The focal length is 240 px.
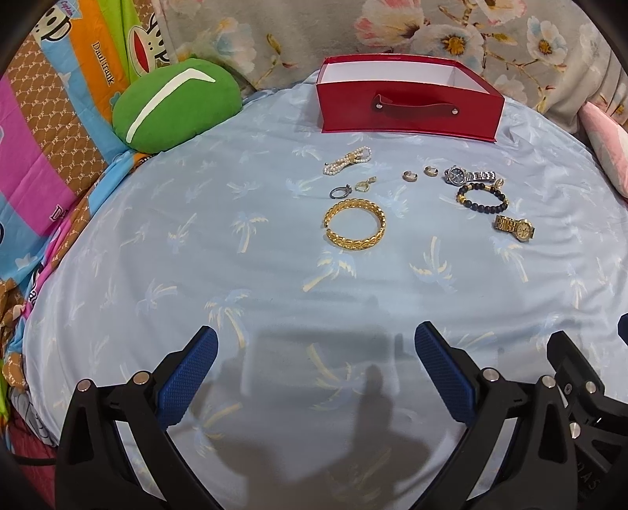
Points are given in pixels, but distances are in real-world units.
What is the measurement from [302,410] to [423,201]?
22.2 centimetres

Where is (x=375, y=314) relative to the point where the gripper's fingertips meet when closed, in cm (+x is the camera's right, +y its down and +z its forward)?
(4.3, 0.7, 3.3)

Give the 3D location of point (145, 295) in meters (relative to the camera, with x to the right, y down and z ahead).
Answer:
(-0.171, 0.042, 0.199)

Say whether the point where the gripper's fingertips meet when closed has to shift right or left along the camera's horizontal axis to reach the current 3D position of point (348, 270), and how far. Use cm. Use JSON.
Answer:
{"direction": "right", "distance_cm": 2.8}

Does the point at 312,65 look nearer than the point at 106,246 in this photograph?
No

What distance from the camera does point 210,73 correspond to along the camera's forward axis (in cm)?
47.4

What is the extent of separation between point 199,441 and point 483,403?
0.545ft

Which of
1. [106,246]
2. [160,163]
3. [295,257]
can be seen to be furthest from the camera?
[160,163]

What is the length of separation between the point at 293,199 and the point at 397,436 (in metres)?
0.237

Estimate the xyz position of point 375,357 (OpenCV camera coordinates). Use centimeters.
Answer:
(4.0, 6.7, 14.3)

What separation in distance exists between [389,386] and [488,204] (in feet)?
0.735

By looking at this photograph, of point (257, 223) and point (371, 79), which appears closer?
point (257, 223)

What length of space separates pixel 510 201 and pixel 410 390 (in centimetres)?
25.3

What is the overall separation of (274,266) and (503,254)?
213mm

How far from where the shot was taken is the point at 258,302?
0.182 metres

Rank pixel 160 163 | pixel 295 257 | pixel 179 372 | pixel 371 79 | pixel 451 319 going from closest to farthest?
pixel 179 372 < pixel 451 319 < pixel 295 257 < pixel 160 163 < pixel 371 79

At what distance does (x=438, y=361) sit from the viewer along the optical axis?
83 millimetres

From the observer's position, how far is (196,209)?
27.7cm

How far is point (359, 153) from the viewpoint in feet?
0.945

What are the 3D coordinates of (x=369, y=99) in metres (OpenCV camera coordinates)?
(0.086, -0.242, 0.313)

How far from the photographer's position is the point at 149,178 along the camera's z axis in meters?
0.378

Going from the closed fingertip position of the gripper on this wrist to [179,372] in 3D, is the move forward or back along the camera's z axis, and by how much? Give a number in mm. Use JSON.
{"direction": "back", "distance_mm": 59}

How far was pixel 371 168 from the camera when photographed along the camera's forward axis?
0.928ft

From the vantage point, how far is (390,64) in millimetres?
419

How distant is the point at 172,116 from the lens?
0.435m

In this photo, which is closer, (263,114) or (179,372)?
(179,372)

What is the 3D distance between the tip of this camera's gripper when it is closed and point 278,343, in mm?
46
